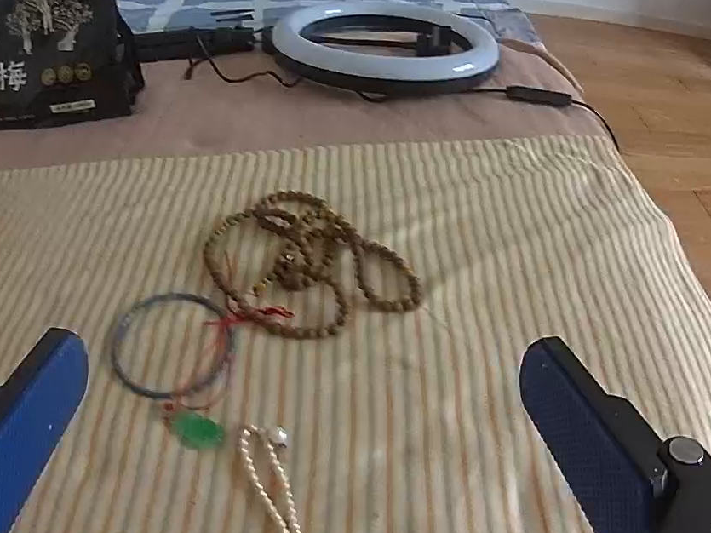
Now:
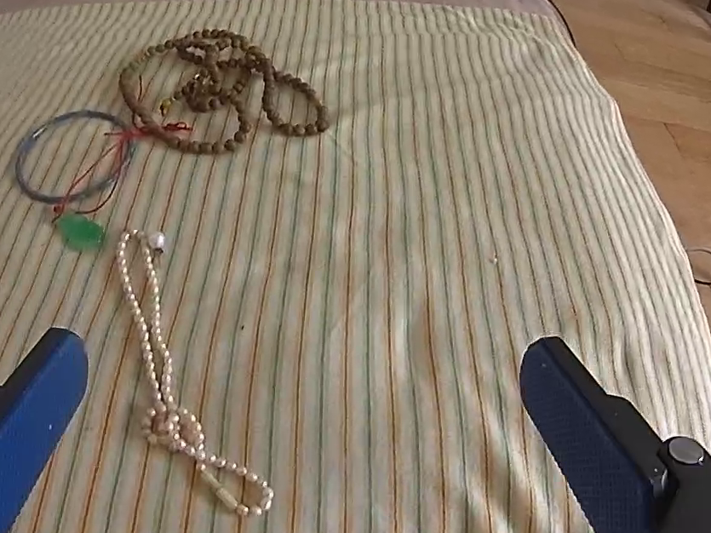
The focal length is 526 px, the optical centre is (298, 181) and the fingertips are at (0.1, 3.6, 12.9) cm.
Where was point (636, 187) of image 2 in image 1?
[698, 311]
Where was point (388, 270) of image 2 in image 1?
[497, 441]
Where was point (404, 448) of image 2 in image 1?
out of view
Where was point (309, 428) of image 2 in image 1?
out of view
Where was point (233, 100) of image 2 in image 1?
[325, 276]
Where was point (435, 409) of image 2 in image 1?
out of view
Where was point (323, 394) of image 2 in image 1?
out of view
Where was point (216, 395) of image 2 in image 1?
out of view
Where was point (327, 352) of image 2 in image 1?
[454, 526]
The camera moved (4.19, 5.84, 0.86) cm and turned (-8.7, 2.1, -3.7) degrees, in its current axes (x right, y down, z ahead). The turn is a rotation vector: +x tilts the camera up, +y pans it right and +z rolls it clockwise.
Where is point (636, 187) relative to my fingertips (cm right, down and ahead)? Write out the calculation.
Same point in image 1: (698, 311)
Lens distortion: too large to triangulate
Estimated depth ≈ 28.7 cm
Right of the camera ≈ 21.7 cm
Down from the camera ≈ 0.4 cm
Offset = (right, down, depth) − fingertips = (21.7, 0.4, 28.7) − (0.1, 3.6, 12.9) = (21.6, -3.2, 15.8) cm
Would the fingertips close on that exact spot? no
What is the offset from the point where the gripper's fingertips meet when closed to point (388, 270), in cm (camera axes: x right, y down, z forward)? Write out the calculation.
Same point in image 1: (497, 441)
Lens distortion: too large to triangulate
Estimated depth ≈ 23.8 cm
Right of the camera = (x − centre x) × depth / focal length = (388 − 298) × 23.8 / 526 = 4.1 cm
Down from the camera = (y − centre y) × depth / focal length = (270 − 181) × 23.8 / 526 = 4.0 cm
Offset = (right, down, depth) − fingertips = (4.1, 4.0, 23.8) − (0.1, 3.6, 12.9) = (4.0, 0.4, 10.9) cm
Would the fingertips close on that exact spot? no
